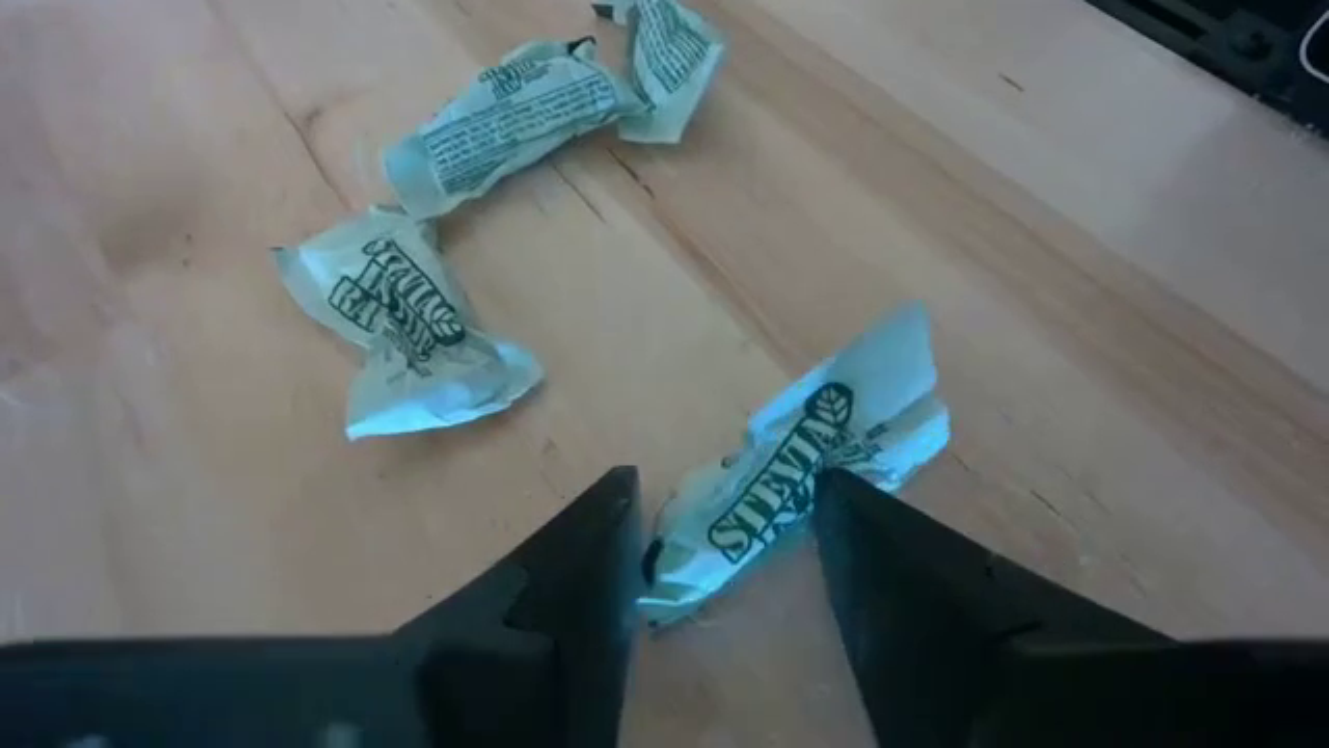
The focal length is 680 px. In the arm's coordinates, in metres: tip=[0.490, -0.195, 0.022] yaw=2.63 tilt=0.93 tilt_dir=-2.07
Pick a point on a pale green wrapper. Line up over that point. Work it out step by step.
Pale green wrapper: pixel (800, 468)
Spot straight below the gripper: (732, 498)
Gap right in the image ≈ 0.010 m
Gap up in the image ≈ 0.001 m
Image right, in the arm's axes = (cos(yaw), sin(yaw)) = (cos(2.63), sin(2.63)) = (-0.872, 0.490)
Image up, in the arm's axes = (-sin(yaw), cos(yaw)) = (-0.490, -0.872)
Move = gap right * image right + gap up * image up = 0.010 * (-0.872, 0.490) + 0.001 * (-0.490, -0.872) = (-0.009, 0.004) m
Goal = tip + move = (0.490, -0.195) + (-0.009, 0.004) = (0.481, -0.191) m
Length of the move = sqrt((-0.009)^2 + 0.004^2) = 0.010 m
Already lined up (within 0.02 m)? 0.010 < 0.02, so yes
